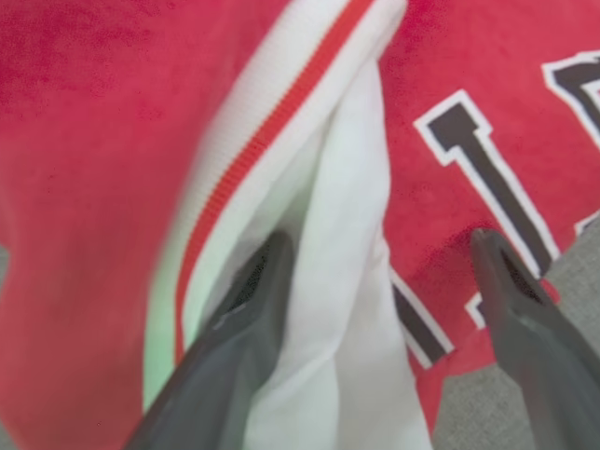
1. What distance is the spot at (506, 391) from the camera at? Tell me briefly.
0.147 metres.
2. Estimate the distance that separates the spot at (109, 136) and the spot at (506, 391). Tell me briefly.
Straight line: 0.138 metres.
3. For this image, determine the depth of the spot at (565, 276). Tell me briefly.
Approximately 0.145 metres.
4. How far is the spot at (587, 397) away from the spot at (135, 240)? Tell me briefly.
Best guess: 0.093 metres.
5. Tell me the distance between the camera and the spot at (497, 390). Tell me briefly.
Roughly 0.147 metres.
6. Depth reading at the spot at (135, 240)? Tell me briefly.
Roughly 0.110 metres from the viewpoint.
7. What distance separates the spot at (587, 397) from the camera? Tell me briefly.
0.060 metres from the camera.
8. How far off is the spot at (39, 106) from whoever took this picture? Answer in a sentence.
The spot at (39, 106) sits about 0.114 metres away.
